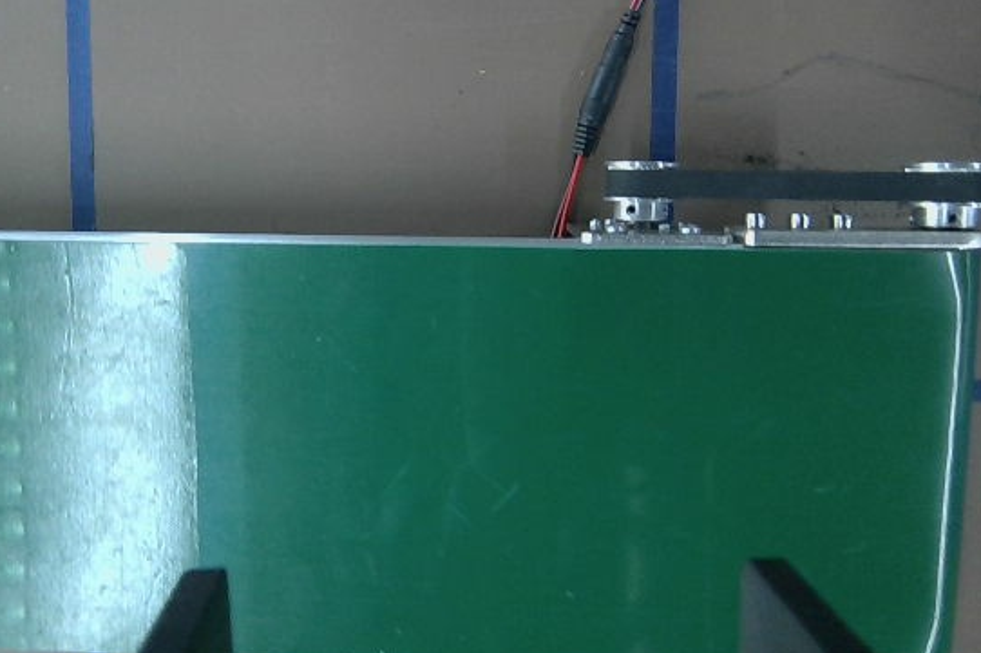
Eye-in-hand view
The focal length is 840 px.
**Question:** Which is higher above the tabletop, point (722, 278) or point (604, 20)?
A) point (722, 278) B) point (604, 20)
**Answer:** A) point (722, 278)

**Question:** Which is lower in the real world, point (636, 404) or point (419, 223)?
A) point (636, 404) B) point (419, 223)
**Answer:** B) point (419, 223)

